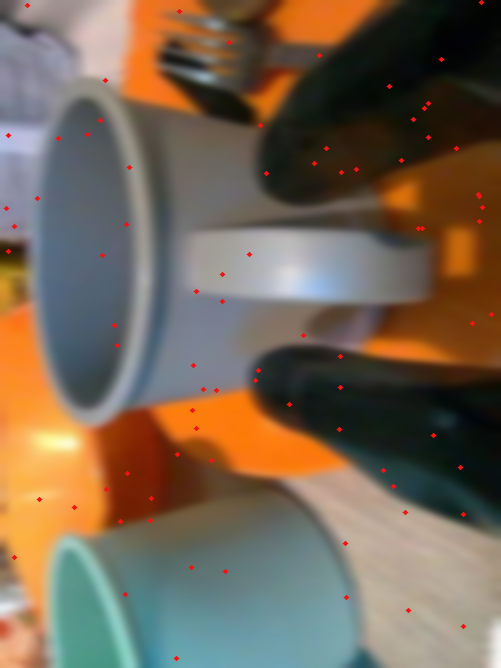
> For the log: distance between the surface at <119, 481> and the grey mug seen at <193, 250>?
14.8 cm.
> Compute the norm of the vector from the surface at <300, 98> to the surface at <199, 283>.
4.0 cm.
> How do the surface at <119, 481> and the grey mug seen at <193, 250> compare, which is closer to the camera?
The grey mug seen at <193, 250>.
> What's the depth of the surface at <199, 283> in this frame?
10.3 cm.
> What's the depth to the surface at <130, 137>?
10.1 cm.
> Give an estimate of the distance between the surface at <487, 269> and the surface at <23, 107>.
32.3 cm.
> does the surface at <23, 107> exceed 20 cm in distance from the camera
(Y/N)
Y.
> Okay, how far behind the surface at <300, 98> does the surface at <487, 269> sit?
4.0 cm.
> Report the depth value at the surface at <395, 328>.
14.3 cm.
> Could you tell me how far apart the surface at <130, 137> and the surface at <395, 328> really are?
8.5 cm.
